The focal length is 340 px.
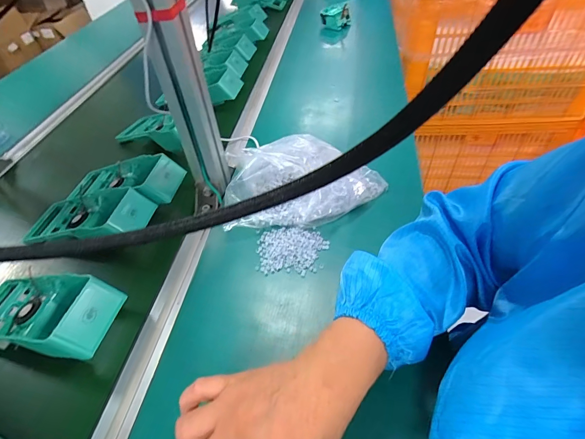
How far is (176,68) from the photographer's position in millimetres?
381

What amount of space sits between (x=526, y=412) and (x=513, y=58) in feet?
3.92

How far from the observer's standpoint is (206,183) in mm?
495

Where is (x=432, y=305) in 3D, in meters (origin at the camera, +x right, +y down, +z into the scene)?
(0.120, 0.074, 0.293)

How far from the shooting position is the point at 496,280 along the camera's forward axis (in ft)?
1.01

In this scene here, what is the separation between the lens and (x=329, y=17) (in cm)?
100.6

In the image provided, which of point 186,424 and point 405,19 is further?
point 405,19

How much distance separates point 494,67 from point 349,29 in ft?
1.59

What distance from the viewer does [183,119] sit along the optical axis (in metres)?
0.43

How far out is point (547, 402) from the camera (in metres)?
0.19

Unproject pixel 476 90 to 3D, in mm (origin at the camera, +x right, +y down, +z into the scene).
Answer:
(626, -438, 1160)

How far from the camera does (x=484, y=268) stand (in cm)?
30.8

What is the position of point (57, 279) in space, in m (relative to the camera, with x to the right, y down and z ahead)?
(-0.288, 0.074, 0.408)

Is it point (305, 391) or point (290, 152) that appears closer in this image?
point (305, 391)

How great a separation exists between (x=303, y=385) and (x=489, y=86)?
124.5 cm

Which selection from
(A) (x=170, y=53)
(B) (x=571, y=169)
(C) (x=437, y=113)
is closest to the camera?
(B) (x=571, y=169)

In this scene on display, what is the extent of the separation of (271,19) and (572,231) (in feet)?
3.74

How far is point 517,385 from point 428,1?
3.510 feet

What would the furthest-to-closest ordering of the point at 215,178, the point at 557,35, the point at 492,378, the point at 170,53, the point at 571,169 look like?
1. the point at 557,35
2. the point at 215,178
3. the point at 170,53
4. the point at 571,169
5. the point at 492,378

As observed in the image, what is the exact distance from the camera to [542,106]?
3.825 feet

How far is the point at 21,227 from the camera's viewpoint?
61.3 cm

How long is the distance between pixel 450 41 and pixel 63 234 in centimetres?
115.6

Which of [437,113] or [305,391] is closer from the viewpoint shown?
[305,391]
